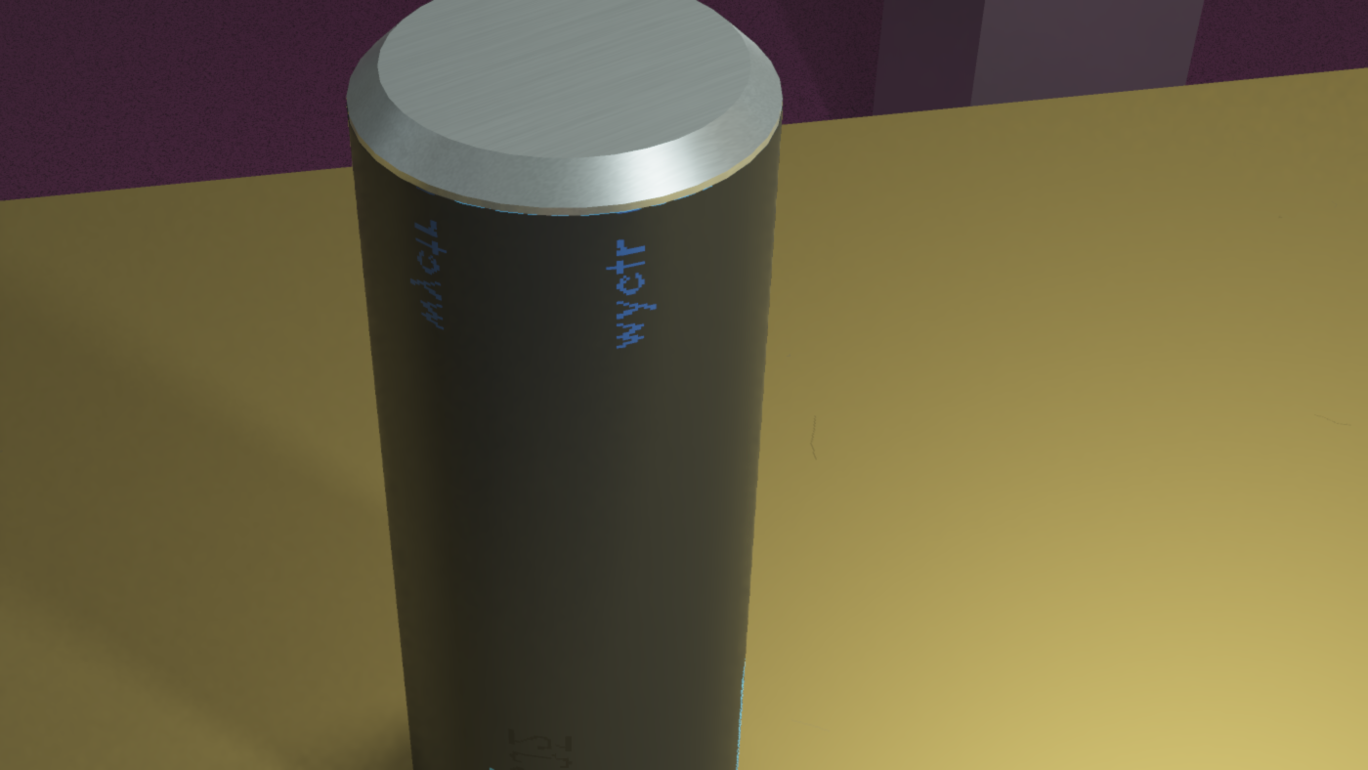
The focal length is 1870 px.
### What's the camera depth reading for point 363,259? I need it in mm. Roughly is fine.
Approximately 235 millimetres.

### am i right that point 778,227 is further from camera than point 537,274
Yes.

### Point 939,503 to point 537,274, how far? I need it in mm. Roughly is fine.
Approximately 169 millimetres.

### Point 290,673 vs point 441,24, which is nearer the lens?
Point 441,24.

### Nearer to camera: point 939,503, or point 623,445?
Point 623,445.

